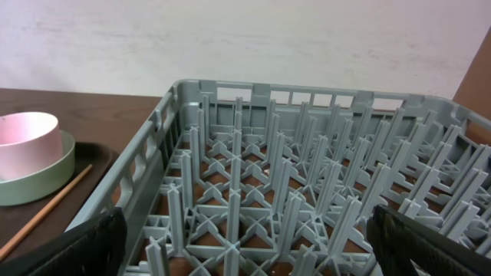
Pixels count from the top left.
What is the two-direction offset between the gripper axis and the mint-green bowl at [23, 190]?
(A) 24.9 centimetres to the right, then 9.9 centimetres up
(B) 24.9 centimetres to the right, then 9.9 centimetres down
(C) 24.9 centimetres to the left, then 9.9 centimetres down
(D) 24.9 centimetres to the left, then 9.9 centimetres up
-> C
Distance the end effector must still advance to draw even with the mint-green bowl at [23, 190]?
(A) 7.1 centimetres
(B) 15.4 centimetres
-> B
